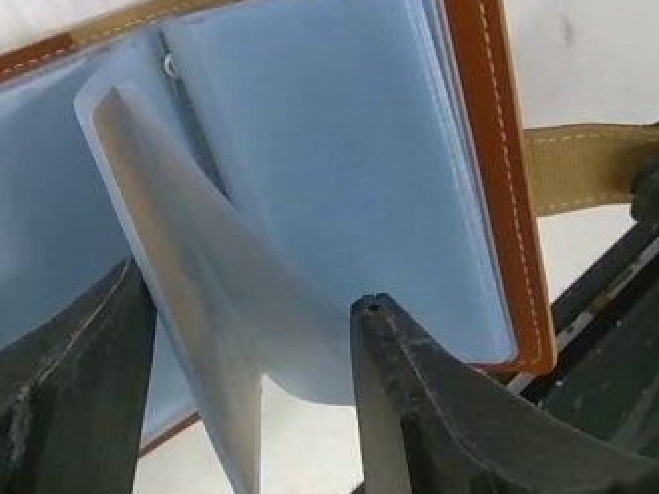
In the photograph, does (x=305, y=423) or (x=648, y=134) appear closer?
(x=648, y=134)

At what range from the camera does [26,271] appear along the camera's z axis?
16.4 centimetres

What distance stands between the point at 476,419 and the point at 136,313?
2.69 inches

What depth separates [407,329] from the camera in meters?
0.118

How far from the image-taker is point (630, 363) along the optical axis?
326 millimetres

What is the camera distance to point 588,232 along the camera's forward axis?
28.9cm

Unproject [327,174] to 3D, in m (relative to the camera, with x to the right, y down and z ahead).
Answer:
(-0.001, -0.015, 0.161)

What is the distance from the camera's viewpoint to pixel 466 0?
0.470ft

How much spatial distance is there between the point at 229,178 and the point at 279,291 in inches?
1.06

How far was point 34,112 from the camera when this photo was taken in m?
0.157

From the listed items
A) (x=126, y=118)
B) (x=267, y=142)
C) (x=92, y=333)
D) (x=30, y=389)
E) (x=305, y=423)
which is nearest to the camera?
(x=30, y=389)

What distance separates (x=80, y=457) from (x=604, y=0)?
0.235 m

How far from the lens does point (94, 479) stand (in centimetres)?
10.5

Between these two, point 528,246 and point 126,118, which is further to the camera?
point 528,246

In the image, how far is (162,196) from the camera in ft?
0.481

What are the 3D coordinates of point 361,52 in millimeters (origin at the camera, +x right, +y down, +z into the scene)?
(6, -37, 146)

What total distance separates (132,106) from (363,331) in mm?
58

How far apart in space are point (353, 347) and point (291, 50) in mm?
58

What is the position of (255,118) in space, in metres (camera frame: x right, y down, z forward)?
(-0.015, -0.026, 0.156)

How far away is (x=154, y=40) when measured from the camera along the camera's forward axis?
0.504ft

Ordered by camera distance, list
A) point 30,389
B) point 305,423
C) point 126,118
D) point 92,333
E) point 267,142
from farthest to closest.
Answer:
1. point 305,423
2. point 267,142
3. point 126,118
4. point 92,333
5. point 30,389

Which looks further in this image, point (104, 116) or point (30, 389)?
point (104, 116)

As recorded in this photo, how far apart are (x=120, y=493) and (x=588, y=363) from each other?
232 millimetres
